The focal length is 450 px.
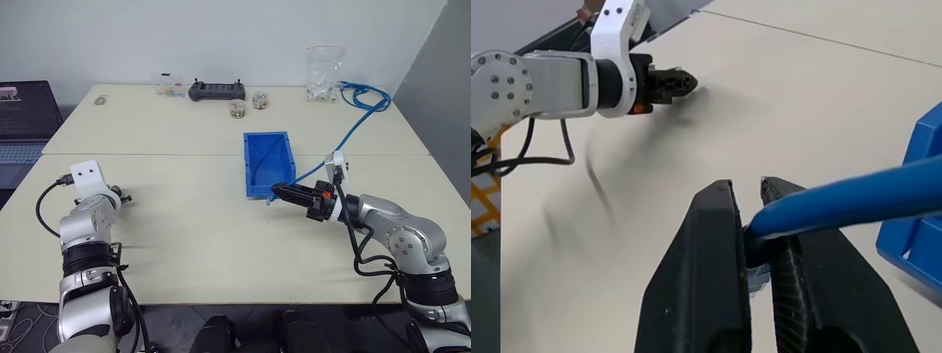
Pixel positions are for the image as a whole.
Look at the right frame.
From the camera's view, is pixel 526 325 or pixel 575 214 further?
pixel 575 214

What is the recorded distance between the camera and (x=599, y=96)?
1.293ft

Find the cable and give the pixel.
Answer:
(933,177)

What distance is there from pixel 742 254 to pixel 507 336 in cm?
30.8

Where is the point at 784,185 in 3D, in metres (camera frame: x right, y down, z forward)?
(0.015, 0.002, 0.086)

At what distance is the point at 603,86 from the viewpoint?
1.290 ft

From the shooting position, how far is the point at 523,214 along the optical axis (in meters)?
0.450

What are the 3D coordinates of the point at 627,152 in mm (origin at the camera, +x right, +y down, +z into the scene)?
(-81, -24, 455)

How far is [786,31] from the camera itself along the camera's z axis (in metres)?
0.514

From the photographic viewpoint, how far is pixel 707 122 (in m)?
0.434

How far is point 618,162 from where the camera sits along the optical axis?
1.464 ft

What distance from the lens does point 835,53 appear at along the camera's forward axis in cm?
42.9

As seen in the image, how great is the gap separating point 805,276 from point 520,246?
0.394m

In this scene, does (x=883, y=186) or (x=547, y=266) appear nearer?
(x=883, y=186)

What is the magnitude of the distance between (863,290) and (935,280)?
5.40 inches

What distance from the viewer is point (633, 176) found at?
41.6cm

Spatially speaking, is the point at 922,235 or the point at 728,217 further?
the point at 922,235

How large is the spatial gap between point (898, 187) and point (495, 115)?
327mm
